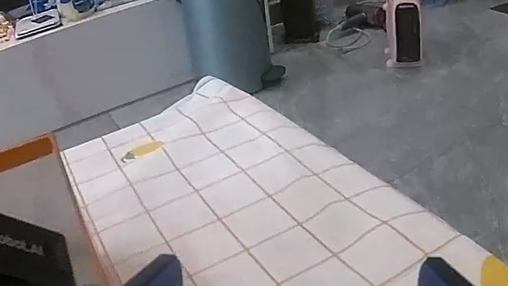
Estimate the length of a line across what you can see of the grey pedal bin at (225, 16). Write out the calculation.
Actual span ≈ 26.0 cm
Edge pixels: (185, 37), (269, 14)
Span in the image = sqrt((269 - 185)^2 + (37 - 14)^2) = 87 px
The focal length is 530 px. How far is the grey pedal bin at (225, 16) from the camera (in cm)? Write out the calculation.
Distance from the camera = focal length * actual span / span in the image = 530 * 26.0 / 87 = 158.4 cm
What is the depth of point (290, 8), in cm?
188.6
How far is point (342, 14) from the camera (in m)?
2.143
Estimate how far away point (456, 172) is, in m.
1.155
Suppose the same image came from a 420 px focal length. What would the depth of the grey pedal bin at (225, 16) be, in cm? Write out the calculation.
Distance from the camera = focal length * actual span / span in the image = 420 * 26.0 / 87 = 125.5 cm
